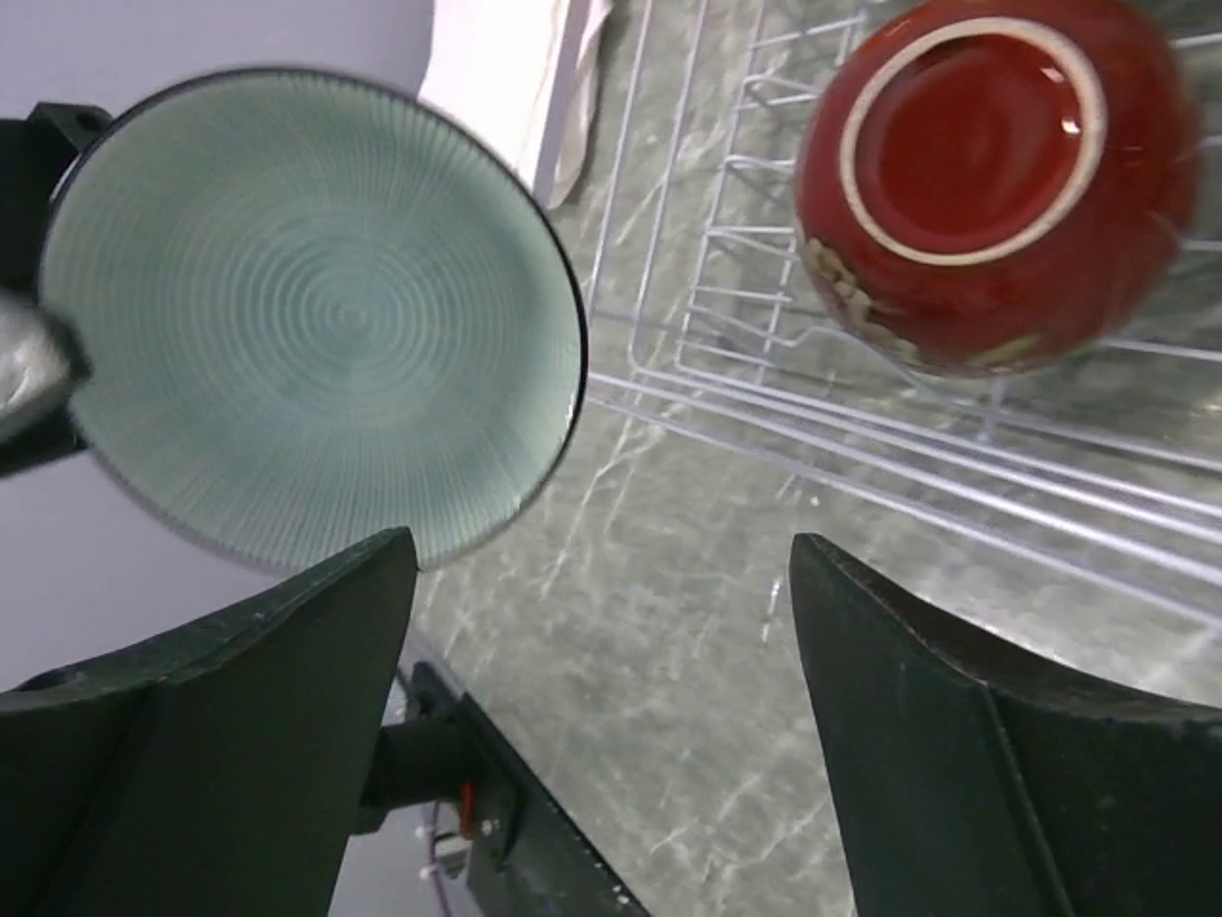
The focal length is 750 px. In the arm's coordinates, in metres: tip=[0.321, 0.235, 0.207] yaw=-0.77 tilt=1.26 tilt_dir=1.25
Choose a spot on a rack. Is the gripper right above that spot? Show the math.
Rack: pixel (1079, 467)
Spot straight below the gripper: (1055, 559)
Gap right in the image ≈ 0.009 m
Gap up in the image ≈ 0.031 m
Image right, in the arm's axes = (cos(yaw), sin(yaw)) = (cos(-0.77), sin(-0.77)) = (0.718, -0.696)
Image up, in the arm's axes = (-sin(yaw), cos(yaw)) = (0.696, 0.718)
Move = gap right × image right + gap up × image up = 0.009 × (0.718, -0.696) + 0.031 × (0.696, 0.718) = (0.028, 0.016) m
Target = tip + move = (0.321, 0.235) + (0.028, 0.016) = (0.349, 0.251) m
Length of the move = √(0.028² + 0.016²) = 0.032 m
Lined up (within 0.02 m)? 0.032 ≥ 0.02, so no
